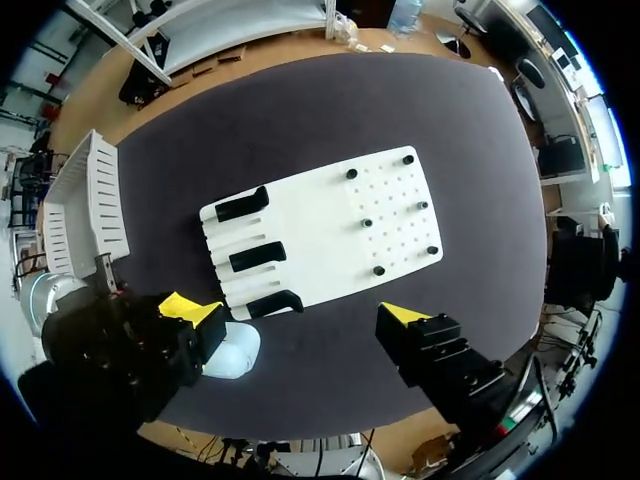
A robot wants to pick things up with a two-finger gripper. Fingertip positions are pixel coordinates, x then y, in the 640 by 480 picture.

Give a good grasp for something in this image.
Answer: [[241, 190], [251, 223]]

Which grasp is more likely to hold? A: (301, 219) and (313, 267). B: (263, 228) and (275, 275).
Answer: B

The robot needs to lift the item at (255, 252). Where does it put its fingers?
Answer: [[255, 237], [266, 271]]

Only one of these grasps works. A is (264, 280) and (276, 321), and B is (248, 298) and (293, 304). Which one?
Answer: A

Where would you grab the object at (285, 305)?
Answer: [[270, 283], [282, 315]]

